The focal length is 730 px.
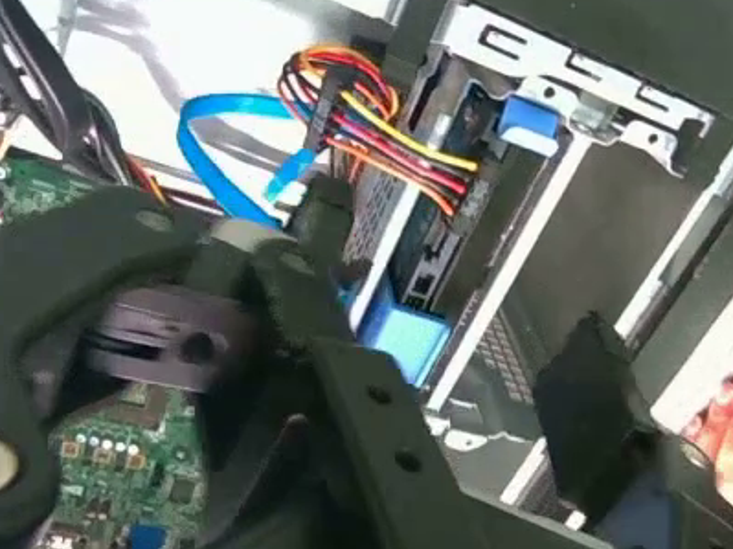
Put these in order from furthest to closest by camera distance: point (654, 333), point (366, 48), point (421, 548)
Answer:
point (366, 48) > point (654, 333) > point (421, 548)

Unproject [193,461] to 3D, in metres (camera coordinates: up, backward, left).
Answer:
(-0.114, -0.443, 0.105)

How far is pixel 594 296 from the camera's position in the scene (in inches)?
11.11

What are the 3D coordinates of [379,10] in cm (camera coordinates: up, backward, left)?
(6.3, -17.7, -0.3)

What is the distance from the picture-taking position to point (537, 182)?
0.221 m

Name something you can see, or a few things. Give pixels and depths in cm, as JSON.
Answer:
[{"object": "disk", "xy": [425, 278], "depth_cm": 23.7}]

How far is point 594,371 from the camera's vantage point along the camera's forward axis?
13.5cm

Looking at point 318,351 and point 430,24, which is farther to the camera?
point 430,24

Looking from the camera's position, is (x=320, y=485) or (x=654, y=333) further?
(x=654, y=333)

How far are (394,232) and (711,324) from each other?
0.347 ft

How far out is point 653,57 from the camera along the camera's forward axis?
7.21 inches

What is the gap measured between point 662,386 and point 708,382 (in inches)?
10.90

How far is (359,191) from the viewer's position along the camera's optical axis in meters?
0.294

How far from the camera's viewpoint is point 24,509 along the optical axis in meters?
0.059

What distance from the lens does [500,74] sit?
20.4 cm

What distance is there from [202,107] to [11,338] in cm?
16.2

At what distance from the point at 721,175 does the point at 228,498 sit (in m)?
0.175

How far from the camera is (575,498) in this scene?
117mm
